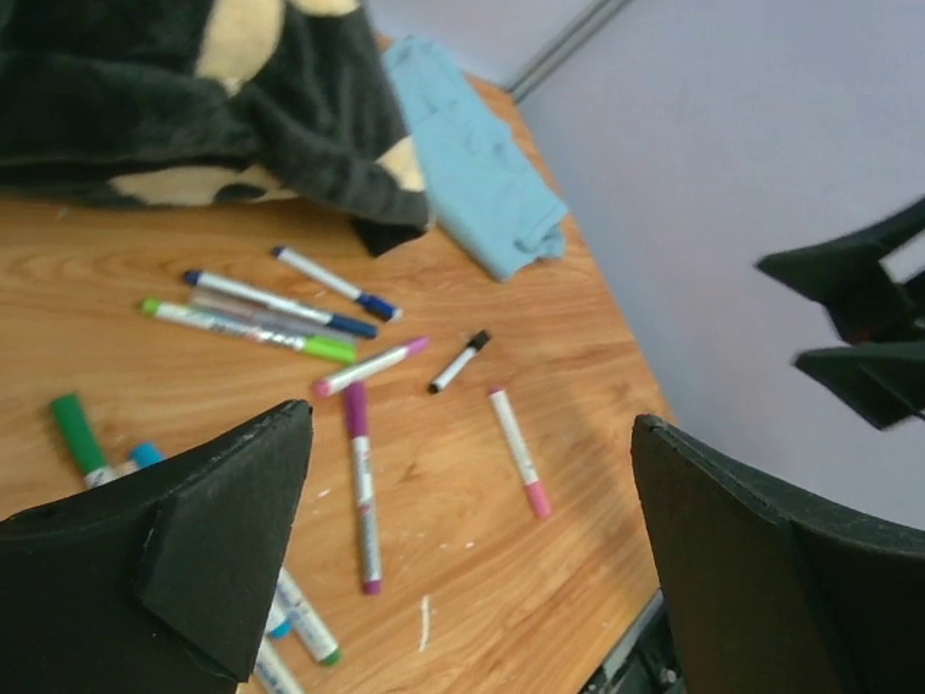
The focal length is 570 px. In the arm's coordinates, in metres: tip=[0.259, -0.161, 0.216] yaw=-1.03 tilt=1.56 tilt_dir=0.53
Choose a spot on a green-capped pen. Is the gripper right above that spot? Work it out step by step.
Green-capped pen: pixel (217, 321)
Going straight down, the gripper lands at: (177, 590)
Error right in the image ≈ -0.032 m (measured parallel to the ground, though from here the point appears right of the landing spot)
Error up in the image ≈ 0.149 m
Image right, in the arm's axes = (cos(yaw), sin(yaw)) = (cos(-1.03), sin(-1.03)) = (0.515, -0.857)
Image up, in the arm's axes = (-sin(yaw), cos(yaw)) = (0.857, 0.515)
Move = error right * image right + error up * image up = -0.032 * (0.515, -0.857) + 0.149 * (0.857, 0.515) = (0.111, 0.104) m
Target = tip + move = (0.259, -0.161) + (0.111, 0.104) = (0.370, -0.057) m
Length of the move = sqrt(0.111^2 + 0.104^2) = 0.152 m
Lined up (within 0.02 m)? 0.152 >= 0.02, so no
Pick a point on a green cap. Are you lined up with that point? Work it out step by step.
Green cap: pixel (84, 448)
Going straight down, the gripper lands at: (177, 590)
Error right in the image ≈ -0.064 m
Error up in the image ≈ 0.048 m
Image right, in the arm's axes = (cos(yaw), sin(yaw)) = (cos(-1.03), sin(-1.03)) = (0.515, -0.857)
Image up, in the arm's axes = (-sin(yaw), cos(yaw)) = (0.857, 0.515)
Move = error right * image right + error up * image up = -0.064 * (0.515, -0.857) + 0.048 * (0.857, 0.515) = (0.008, 0.080) m
Target = tip + move = (0.259, -0.161) + (0.008, 0.080) = (0.267, -0.081) m
Length of the move = sqrt(0.008^2 + 0.080^2) = 0.080 m
Lined up (within 0.02 m)? 0.080 >= 0.02, so no
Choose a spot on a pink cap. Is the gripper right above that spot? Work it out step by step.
Pink cap: pixel (535, 490)
Going straight down, the gripper lands at: (177, 590)
Error right in the image ≈ 0.261 m
Error up in the image ≈ 0.140 m
Image right, in the arm's axes = (cos(yaw), sin(yaw)) = (cos(-1.03), sin(-1.03)) = (0.515, -0.857)
Image up, in the arm's axes = (-sin(yaw), cos(yaw)) = (0.857, 0.515)
Move = error right * image right + error up * image up = 0.261 * (0.515, -0.857) + 0.140 * (0.857, 0.515) = (0.254, -0.152) m
Target = tip + move = (0.259, -0.161) + (0.254, -0.152) = (0.513, -0.313) m
Length of the move = sqrt(0.254^2 + (-0.152)^2) = 0.296 m
Lined up (within 0.02 m)? 0.296 >= 0.02, so no
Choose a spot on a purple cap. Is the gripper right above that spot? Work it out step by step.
Purple cap: pixel (354, 393)
Going straight down, the gripper lands at: (177, 590)
Error right in the image ≈ 0.071 m
Error up in the image ≈ 0.147 m
Image right, in the arm's axes = (cos(yaw), sin(yaw)) = (cos(-1.03), sin(-1.03)) = (0.515, -0.857)
Image up, in the arm's axes = (-sin(yaw), cos(yaw)) = (0.857, 0.515)
Move = error right * image right + error up * image up = 0.071 * (0.515, -0.857) + 0.147 * (0.857, 0.515) = (0.163, 0.015) m
Target = tip + move = (0.259, -0.161) + (0.163, 0.015) = (0.422, -0.146) m
Length of the move = sqrt(0.163^2 + 0.015^2) = 0.164 m
Lined up (within 0.02 m)? 0.164 >= 0.02, so no
